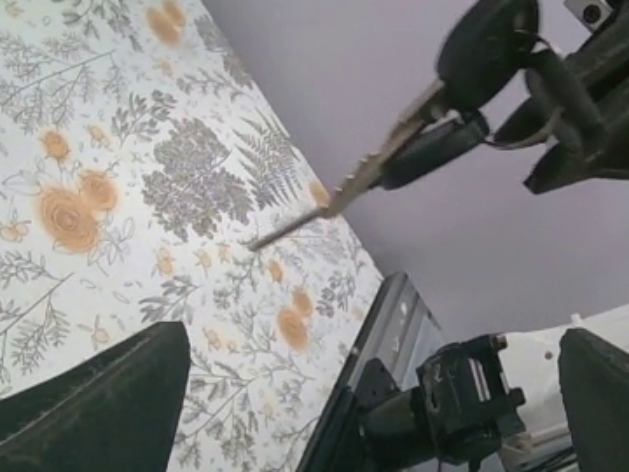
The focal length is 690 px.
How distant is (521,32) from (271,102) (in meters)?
0.702

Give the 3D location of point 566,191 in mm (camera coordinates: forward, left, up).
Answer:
(761, -288, 51)

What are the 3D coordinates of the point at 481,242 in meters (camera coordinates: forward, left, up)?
(0.812, -0.201, -0.007)

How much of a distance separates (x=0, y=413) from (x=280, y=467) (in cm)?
41.8

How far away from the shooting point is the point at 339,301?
2.258ft

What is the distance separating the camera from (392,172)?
128 mm

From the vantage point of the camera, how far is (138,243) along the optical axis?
0.483 metres

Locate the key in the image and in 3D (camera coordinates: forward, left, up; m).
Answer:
(486, 41), at (0.116, -0.029, 0.033)

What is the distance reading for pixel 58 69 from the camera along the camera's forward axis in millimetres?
502

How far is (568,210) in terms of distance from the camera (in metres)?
0.769

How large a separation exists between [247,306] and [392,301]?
0.278 m

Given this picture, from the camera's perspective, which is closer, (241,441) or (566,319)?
(241,441)

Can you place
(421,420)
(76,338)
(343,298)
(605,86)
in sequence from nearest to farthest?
1. (605,86)
2. (76,338)
3. (421,420)
4. (343,298)

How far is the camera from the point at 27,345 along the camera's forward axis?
0.372m

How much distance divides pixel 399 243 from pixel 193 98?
1.056 feet

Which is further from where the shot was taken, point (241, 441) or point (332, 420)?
point (332, 420)

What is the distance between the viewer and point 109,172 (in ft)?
1.618

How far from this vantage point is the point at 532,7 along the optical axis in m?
0.116
